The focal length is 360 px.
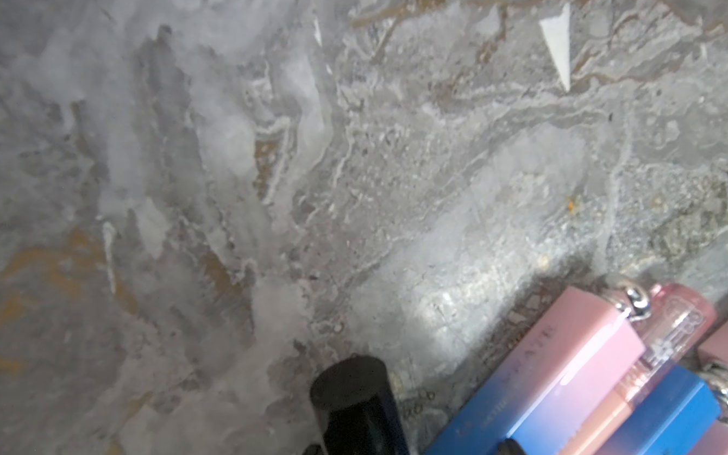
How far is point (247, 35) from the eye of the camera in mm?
83

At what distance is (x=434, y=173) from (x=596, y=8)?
6.2 cm

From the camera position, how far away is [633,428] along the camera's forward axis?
0.339ft

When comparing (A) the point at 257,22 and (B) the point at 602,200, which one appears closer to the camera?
(A) the point at 257,22

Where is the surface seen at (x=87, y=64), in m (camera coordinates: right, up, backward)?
(-0.052, 0.029, -0.079)

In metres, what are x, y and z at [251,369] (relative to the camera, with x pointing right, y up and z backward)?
(-0.027, -0.033, -0.093)

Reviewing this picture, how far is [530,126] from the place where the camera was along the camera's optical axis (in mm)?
96

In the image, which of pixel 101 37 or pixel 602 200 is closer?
pixel 101 37

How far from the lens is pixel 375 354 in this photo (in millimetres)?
98

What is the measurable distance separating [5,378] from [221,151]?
0.205 ft

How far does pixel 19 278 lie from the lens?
0.083 m

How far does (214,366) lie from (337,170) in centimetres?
5.3

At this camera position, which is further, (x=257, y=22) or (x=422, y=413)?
(x=422, y=413)

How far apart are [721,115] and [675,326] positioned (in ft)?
0.218

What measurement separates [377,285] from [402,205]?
2.0 cm

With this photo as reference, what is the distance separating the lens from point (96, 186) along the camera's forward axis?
0.082 m

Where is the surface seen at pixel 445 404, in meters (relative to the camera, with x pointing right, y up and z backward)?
(0.025, -0.050, -0.104)

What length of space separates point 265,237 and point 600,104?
0.320 feet

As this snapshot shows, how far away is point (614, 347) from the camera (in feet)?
0.295

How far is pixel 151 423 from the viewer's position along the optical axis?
0.091 metres

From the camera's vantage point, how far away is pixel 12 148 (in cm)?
7.9
